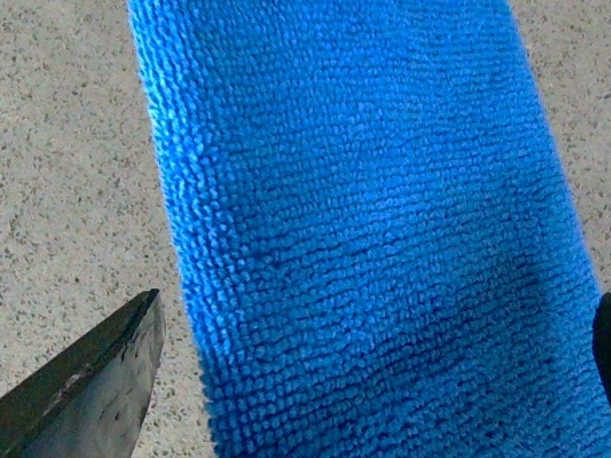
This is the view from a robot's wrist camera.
Is the point at x=552, y=75 or the point at x=4, y=441 the nearer one?
A. the point at x=4, y=441
B. the point at x=552, y=75
A
Is the point at x=15, y=212 or the point at x=507, y=379 the nearer one?
A. the point at x=15, y=212
B. the point at x=507, y=379
B
Is the point at x=503, y=158 or the point at x=238, y=339 the nearer one?
A. the point at x=503, y=158
B. the point at x=238, y=339
B
Measure the straight-line distance from the point at x=238, y=339 to the point at x=6, y=40.
A. 29.1 cm
B. 41.3 cm
A
camera to the point at x=6, y=40 distance pls
A. 29.6 cm
B. 11.4 cm
C. 7.1 cm
D. 18.4 cm
A
Give me the direct distance from the point at x=15, y=212 to the point at x=4, y=441.
A. 145.8 cm
B. 23.8 cm
C. 43.6 cm
D. 79.7 cm
B
